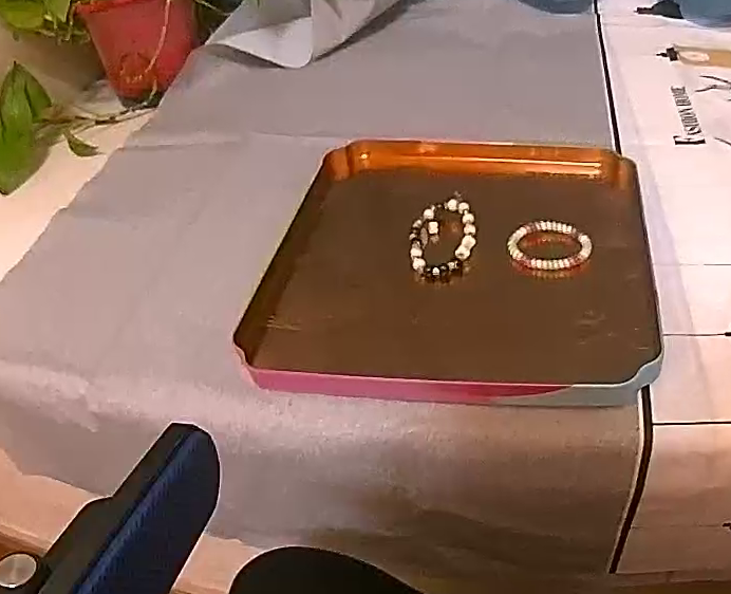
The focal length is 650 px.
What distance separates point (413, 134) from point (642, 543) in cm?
39.3

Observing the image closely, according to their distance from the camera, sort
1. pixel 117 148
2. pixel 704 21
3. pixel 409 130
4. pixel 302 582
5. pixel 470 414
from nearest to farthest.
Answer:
1. pixel 302 582
2. pixel 470 414
3. pixel 409 130
4. pixel 117 148
5. pixel 704 21

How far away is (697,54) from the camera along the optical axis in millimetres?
644

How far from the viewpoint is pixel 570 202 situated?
467 millimetres

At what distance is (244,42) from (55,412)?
1.616ft

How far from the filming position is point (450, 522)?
0.384m

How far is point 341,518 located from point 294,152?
0.327 meters

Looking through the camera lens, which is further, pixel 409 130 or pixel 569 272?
pixel 409 130

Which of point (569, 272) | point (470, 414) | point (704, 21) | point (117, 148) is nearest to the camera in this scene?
point (470, 414)

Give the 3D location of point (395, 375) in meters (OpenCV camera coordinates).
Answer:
(0.017, 0.045, 0.374)

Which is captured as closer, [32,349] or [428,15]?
[32,349]

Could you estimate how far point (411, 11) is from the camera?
0.840m

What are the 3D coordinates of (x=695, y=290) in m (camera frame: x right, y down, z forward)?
(0.209, -0.002, 0.378)

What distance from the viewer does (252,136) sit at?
620 mm

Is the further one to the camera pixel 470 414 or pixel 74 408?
pixel 74 408

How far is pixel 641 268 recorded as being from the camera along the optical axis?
0.399m

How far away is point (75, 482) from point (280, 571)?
268 millimetres

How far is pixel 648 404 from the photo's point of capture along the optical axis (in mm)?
323

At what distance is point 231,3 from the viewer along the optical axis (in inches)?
28.79

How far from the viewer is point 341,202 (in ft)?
1.688

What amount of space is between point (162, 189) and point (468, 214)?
0.950 feet

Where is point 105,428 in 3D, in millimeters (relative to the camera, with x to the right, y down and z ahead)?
(-179, 90, 412)

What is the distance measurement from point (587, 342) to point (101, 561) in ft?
1.078
